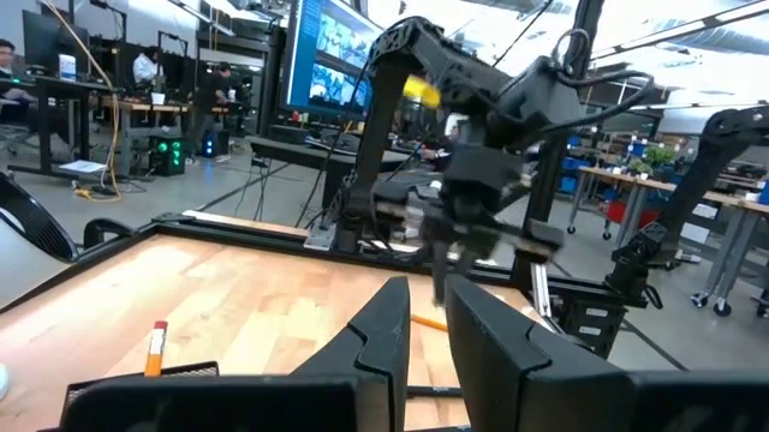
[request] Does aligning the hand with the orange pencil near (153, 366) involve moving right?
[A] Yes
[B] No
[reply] B
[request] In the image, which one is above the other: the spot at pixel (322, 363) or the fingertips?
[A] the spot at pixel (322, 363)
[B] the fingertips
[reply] B
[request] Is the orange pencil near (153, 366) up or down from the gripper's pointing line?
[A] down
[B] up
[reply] A
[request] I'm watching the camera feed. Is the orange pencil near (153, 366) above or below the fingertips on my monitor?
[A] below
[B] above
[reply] A
